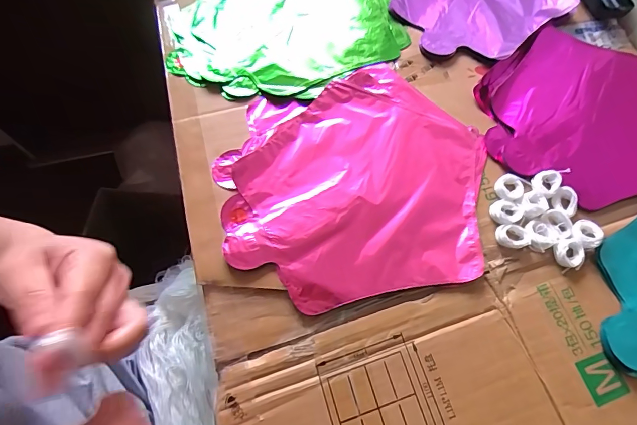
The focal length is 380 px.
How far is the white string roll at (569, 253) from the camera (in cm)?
34.2
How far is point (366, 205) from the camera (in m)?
0.38
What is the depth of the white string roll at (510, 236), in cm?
35.7
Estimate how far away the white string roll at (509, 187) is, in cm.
37.3
